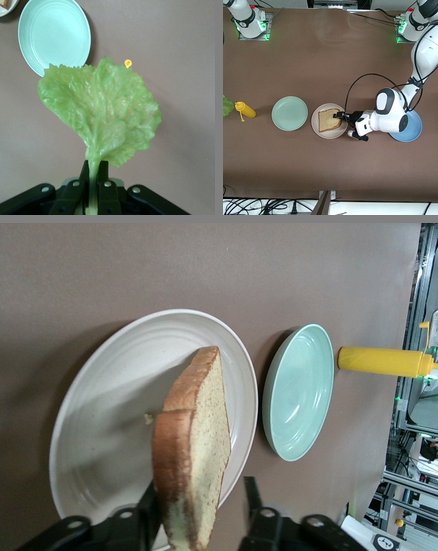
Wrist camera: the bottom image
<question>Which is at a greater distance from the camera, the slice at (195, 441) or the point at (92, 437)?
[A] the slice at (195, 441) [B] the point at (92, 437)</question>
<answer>[B] the point at (92, 437)</answer>
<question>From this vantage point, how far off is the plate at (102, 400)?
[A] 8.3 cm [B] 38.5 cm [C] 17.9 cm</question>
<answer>[C] 17.9 cm</answer>
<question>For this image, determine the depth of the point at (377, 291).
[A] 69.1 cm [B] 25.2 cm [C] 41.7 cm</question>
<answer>[A] 69.1 cm</answer>
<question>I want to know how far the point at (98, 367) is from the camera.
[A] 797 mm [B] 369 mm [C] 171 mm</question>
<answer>[C] 171 mm</answer>
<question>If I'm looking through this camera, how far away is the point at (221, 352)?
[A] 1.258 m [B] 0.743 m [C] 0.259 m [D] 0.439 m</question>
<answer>[C] 0.259 m</answer>
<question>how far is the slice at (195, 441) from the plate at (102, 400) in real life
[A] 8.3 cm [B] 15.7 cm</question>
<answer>[A] 8.3 cm</answer>
